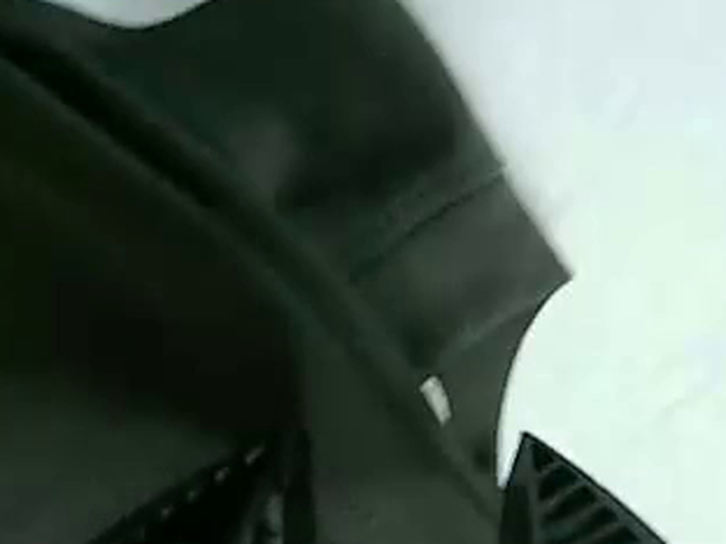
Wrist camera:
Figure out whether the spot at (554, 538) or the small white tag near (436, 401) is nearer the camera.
The spot at (554, 538)
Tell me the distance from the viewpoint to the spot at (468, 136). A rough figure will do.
0.17 m
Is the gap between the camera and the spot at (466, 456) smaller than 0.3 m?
Yes
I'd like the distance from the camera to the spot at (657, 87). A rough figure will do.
0.18 m
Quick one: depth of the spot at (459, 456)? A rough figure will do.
0.17 m
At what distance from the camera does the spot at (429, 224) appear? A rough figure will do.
0.16 m
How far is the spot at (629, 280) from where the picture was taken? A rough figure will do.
0.18 m
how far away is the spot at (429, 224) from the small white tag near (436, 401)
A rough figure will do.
0.03 m
